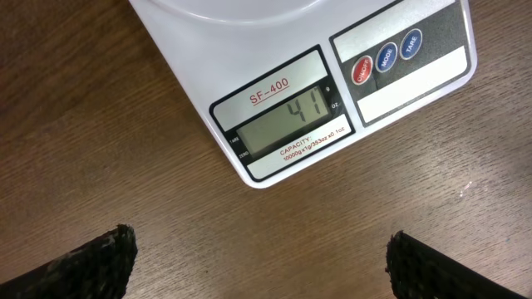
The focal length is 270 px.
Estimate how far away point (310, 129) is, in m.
0.158
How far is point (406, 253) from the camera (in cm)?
8.8
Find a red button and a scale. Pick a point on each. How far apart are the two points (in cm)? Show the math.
Red button: pixel (362, 67), depth: about 14.7 cm
Scale: pixel (302, 71), depth: about 14.5 cm
Difference across the image: about 3.4 cm
Depth difference = 14.7 - 14.5 = 0.2 cm
Total distance = sqrt(difference across the image^2 + depth difference^2) = sqrt(3.4^2 + 0.2^2) = 3.4 cm
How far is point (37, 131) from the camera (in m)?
0.169
